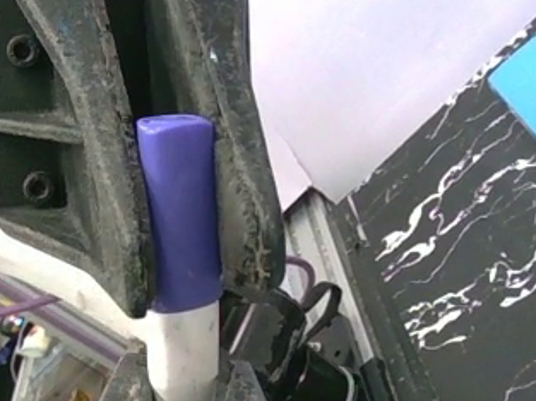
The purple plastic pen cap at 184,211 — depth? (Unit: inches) About 4.4 in.
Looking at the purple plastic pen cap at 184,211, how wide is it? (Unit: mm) About 10 mm.
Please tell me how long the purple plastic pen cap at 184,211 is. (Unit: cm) About 3.0 cm.
